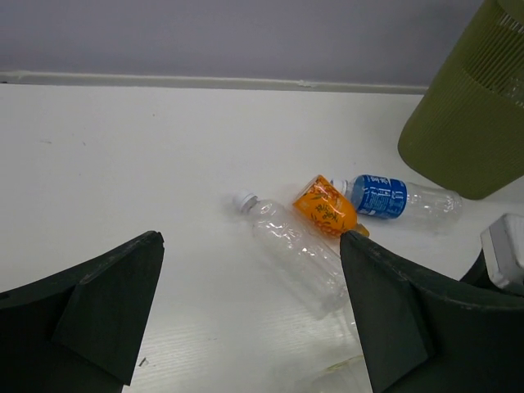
Operator: Am I to the right of the bottle @ [309, 264], meaning I should slide left? Answer yes or no.
Robot: No.
Operator: How far is it, along the gripper's heading, from the fingertips to the bottle @ [309, 264] (centimeters)? Answer in a sentence.
Robot: Moving straight along its axis, the tool tip reaches the level of the bottle @ [309, 264] after 12.0 centimeters.
